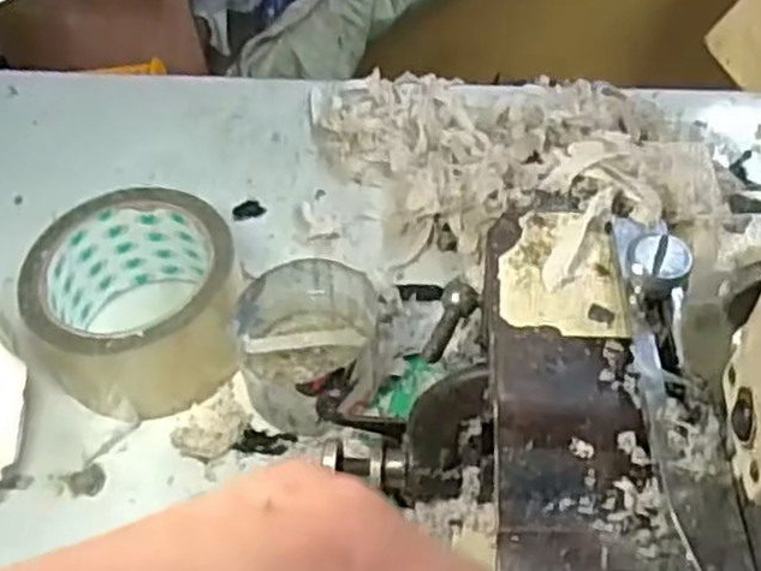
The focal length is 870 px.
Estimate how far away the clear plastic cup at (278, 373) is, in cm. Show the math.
Endpoints: (306, 258), (306, 435)
Physical span ≈ 8.5 cm
Apparent span = 435 - 258 = 177 px
Distance from the camera = focal length * physical span / apparent span = 870 * 8.5 / 177 = 41.8 cm
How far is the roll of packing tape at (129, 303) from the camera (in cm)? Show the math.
Endpoints: (129, 188), (129, 417)
Physical span ≈ 11.5 cm
Apparent span = 417 - 188 = 229 px
Distance from the camera = focal length * physical span / apparent span = 870 * 11.5 / 229 = 43.7 cm
